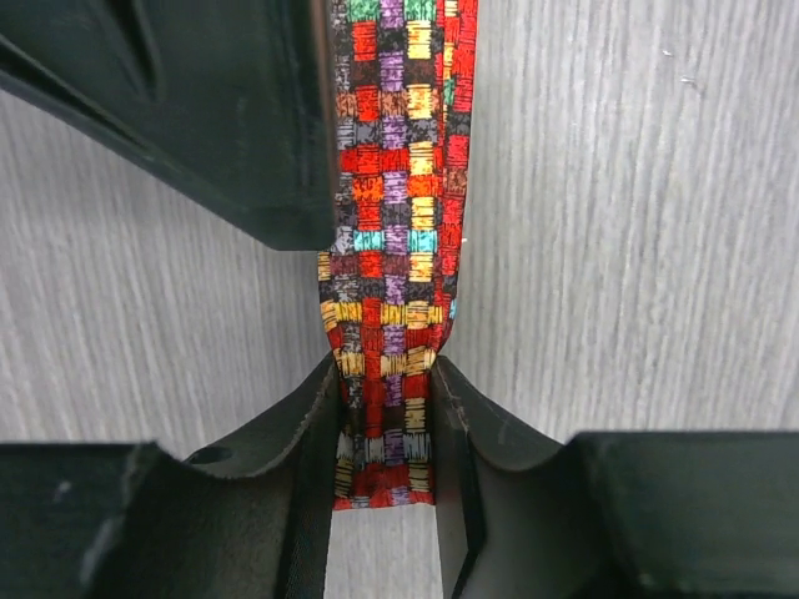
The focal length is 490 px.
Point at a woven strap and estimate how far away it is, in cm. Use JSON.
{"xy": [403, 50], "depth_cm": 11.6}
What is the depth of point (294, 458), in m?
0.07
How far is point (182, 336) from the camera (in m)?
0.16
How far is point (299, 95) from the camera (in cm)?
6.6
